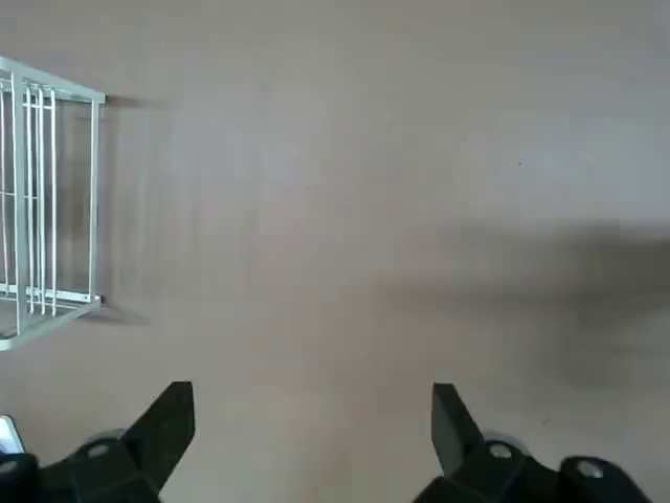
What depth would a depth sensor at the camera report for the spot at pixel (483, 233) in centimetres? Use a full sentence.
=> In this image, the depth of the spot at pixel (483, 233) is roughly 58.3 cm.
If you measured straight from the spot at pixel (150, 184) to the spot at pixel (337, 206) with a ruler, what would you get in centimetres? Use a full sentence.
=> The spot at pixel (150, 184) and the spot at pixel (337, 206) sit about 27.9 cm from each other.
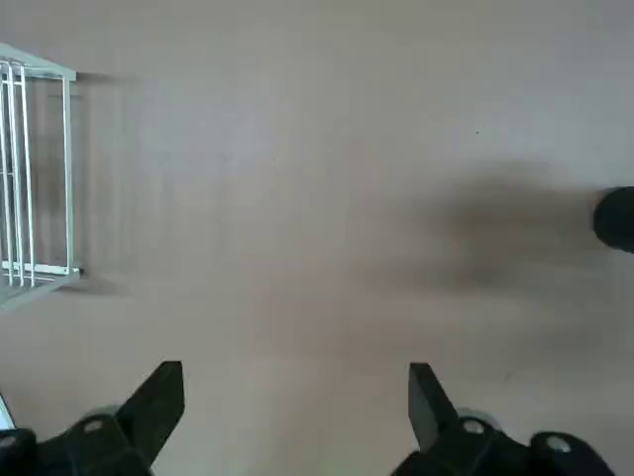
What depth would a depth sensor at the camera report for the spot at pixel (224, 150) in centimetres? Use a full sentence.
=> In this image, the depth of the spot at pixel (224, 150) is roughly 57.5 cm.
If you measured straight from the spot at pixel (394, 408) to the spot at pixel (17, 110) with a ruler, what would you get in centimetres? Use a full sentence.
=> The spot at pixel (394, 408) and the spot at pixel (17, 110) sit about 75.1 cm from each other.
